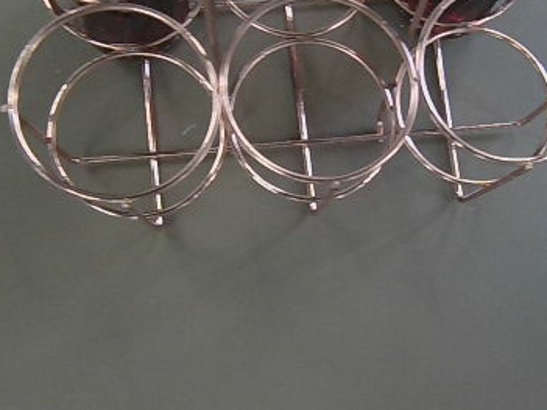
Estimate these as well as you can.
how far between pixel [513, 122] and pixel [393, 243]
Options: 26 mm | 107 mm | 53 mm
107 mm
Estimate the camera's range to pixel [52, 245].
Options: 289 mm | 415 mm | 202 mm | 141 mm
415 mm
From this vantage point, how far off is pixel [527, 357]?
Options: 188 mm | 412 mm
412 mm
